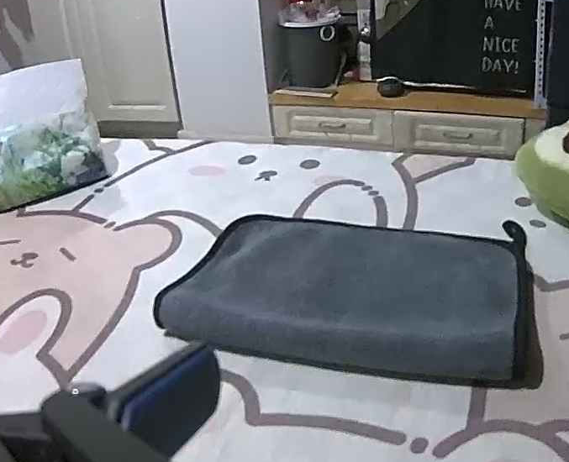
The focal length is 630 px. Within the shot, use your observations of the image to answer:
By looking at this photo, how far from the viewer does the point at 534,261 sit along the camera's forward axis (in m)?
0.541

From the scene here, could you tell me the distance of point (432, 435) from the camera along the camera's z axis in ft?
1.304

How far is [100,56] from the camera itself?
8.740 ft

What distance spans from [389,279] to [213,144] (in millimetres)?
398

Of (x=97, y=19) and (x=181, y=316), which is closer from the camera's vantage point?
(x=181, y=316)

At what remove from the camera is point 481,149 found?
2.208 metres

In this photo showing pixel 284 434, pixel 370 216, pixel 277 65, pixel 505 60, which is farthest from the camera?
pixel 277 65

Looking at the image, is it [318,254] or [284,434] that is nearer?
[284,434]

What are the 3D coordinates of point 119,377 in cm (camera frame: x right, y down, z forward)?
(-13.7, 11.7, 48.7)

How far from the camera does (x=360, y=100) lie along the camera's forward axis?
91.38 inches

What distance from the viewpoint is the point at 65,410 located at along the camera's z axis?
0.286ft

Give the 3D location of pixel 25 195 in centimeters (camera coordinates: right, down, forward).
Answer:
(-33.3, -4.2, 75.0)

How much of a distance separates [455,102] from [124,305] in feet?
6.186

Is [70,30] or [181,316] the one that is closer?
[181,316]

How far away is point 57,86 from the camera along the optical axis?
0.776 meters

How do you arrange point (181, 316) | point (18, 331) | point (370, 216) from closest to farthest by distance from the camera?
point (181, 316) < point (18, 331) < point (370, 216)

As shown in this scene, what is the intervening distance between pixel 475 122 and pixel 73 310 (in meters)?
1.883

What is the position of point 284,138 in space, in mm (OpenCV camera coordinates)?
(-4, -372, 2510)

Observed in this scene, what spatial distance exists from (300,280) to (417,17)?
1849 mm

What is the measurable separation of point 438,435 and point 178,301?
0.763 feet

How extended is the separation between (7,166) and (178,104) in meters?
1.943

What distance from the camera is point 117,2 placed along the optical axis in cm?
247.1

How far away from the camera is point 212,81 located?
2494 mm
